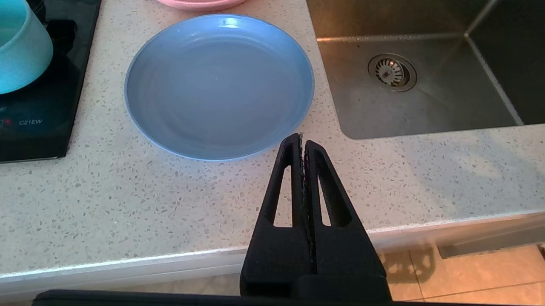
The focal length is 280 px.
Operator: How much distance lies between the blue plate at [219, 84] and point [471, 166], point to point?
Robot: Best guess: 286 mm.
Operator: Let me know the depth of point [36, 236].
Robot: I'd say 226 mm.
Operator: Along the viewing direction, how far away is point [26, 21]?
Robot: Maybe 264 mm.
